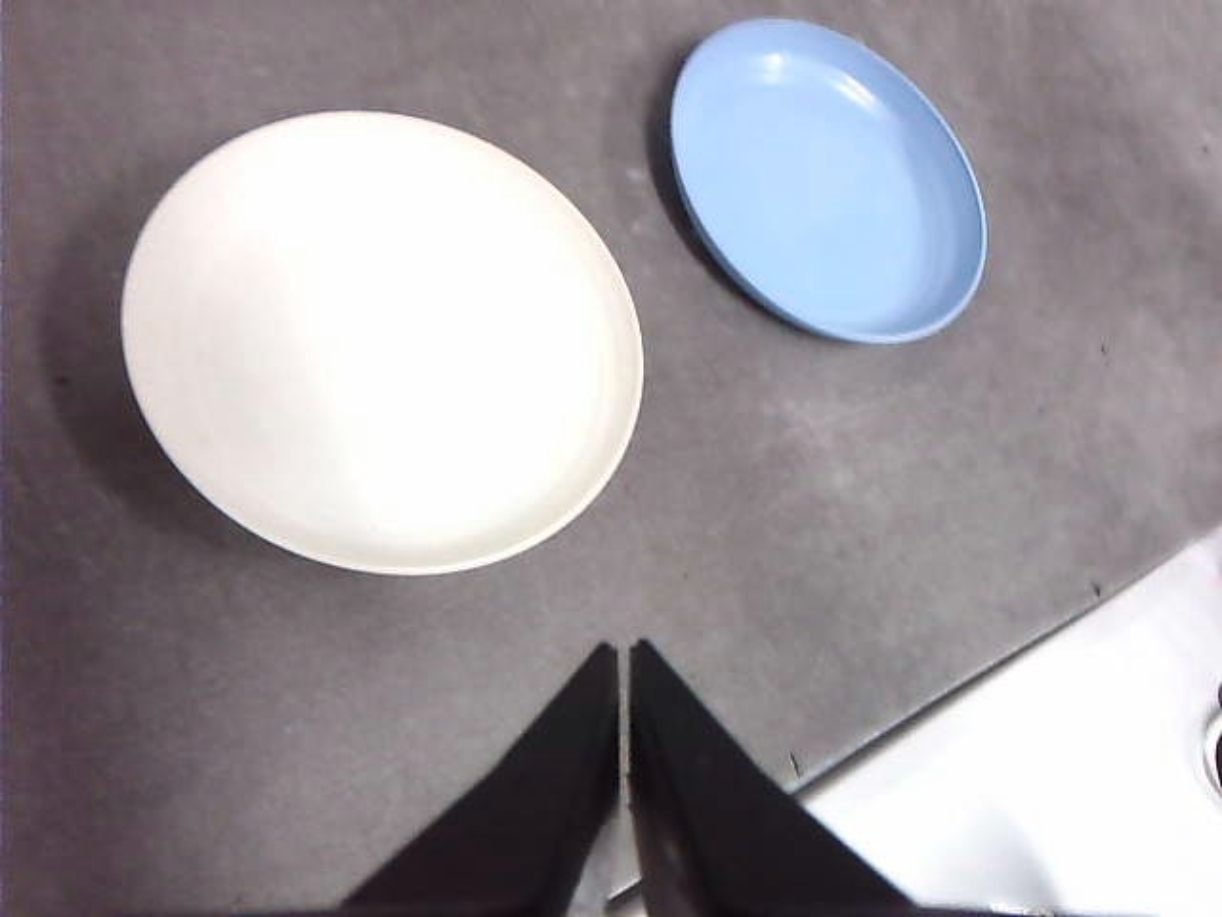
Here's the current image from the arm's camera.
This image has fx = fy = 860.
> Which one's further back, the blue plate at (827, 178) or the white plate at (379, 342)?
The blue plate.
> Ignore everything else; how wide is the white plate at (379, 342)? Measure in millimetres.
201 millimeters.
